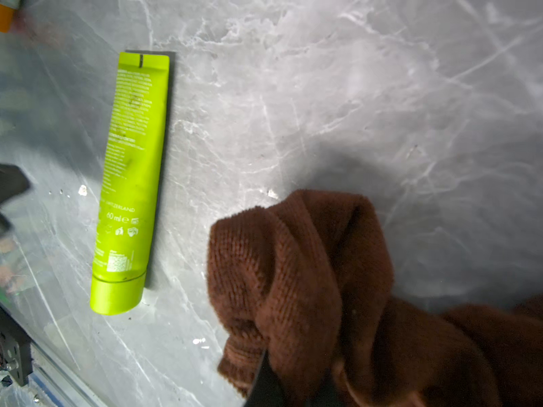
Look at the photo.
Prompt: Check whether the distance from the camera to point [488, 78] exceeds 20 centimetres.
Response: no

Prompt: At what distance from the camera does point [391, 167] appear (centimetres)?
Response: 8.8

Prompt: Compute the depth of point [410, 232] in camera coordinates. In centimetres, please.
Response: 8.8

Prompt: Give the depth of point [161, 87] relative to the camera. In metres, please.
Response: 0.131

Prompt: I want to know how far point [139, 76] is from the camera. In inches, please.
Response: 5.1

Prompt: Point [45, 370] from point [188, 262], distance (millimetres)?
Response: 309

